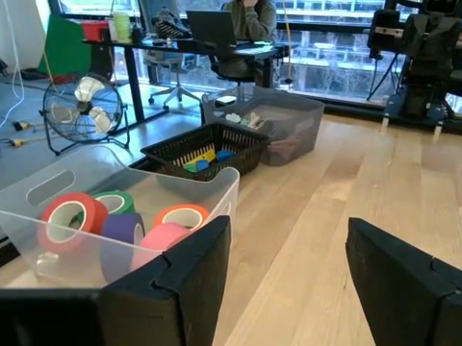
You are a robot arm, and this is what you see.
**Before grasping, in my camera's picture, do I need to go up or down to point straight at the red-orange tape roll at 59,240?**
Down, in the image.

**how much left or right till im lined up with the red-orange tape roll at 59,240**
From here, 0.183m to the left.

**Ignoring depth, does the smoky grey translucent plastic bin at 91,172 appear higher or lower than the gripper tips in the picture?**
In the picture, the smoky grey translucent plastic bin at 91,172 appears higher than the gripper tips.

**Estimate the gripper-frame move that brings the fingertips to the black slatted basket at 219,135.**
You'd move 0.076m to the left, 0.061m down and 0.425m forward.

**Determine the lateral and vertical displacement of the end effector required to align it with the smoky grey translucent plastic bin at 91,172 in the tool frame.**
Shift 0.208m to the left and 0.066m down.

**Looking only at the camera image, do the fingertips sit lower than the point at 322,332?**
No.

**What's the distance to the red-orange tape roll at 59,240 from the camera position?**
Close to 0.268m.

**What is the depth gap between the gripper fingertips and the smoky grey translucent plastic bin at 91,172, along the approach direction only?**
0.249m in the pointing direction.

